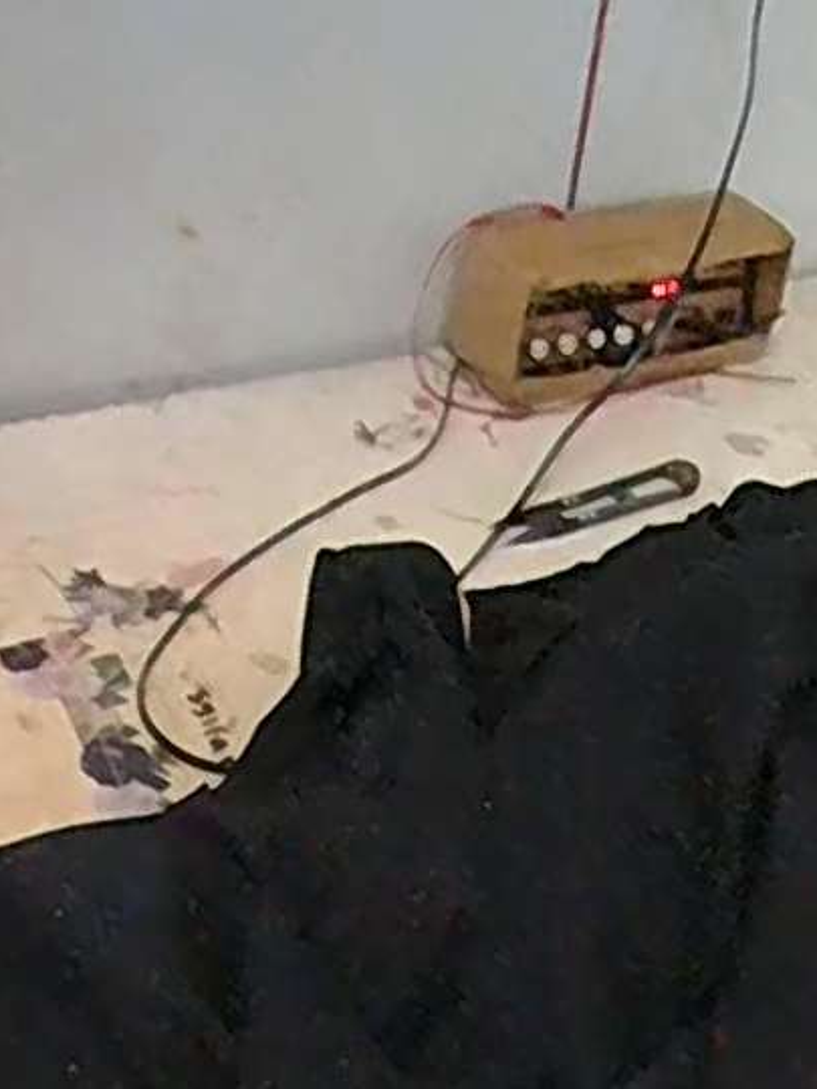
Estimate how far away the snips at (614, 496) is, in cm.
69.9
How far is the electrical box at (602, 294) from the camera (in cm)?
79.6
